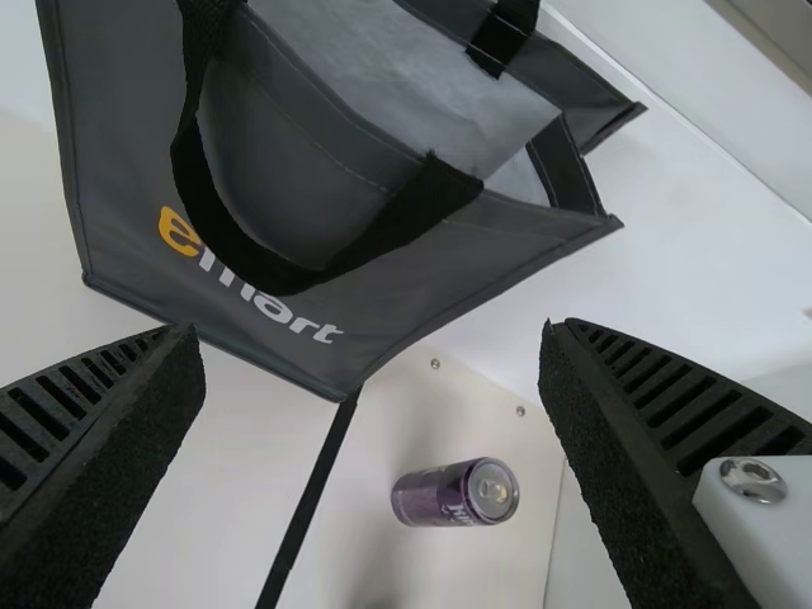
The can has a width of 53 mm.
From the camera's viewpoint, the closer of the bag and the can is the bag.
